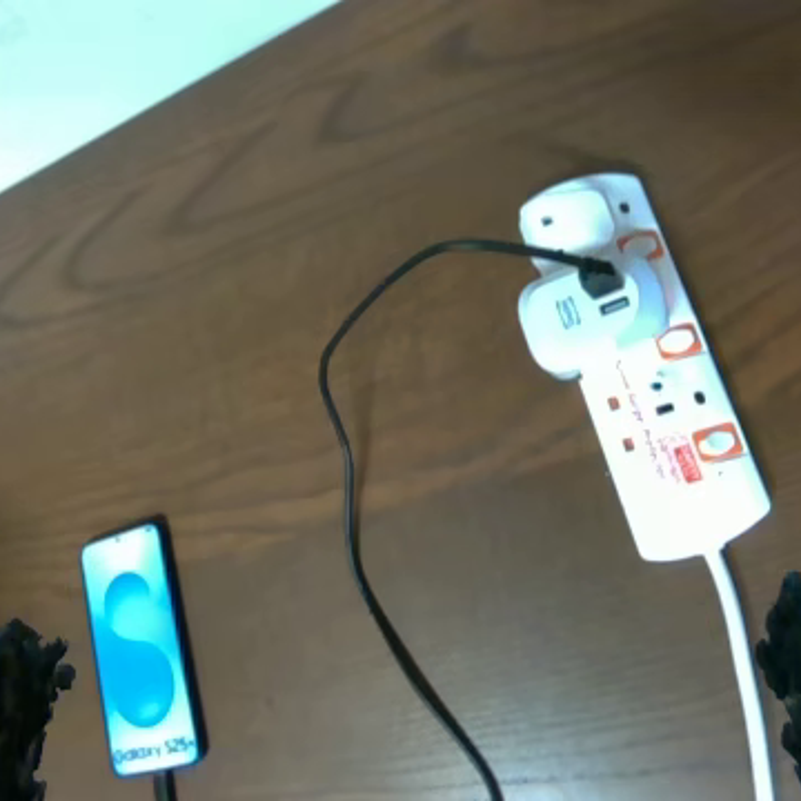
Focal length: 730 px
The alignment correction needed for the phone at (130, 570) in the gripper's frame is 17 cm to the left and 24 cm down.
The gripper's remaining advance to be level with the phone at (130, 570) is 33 cm.
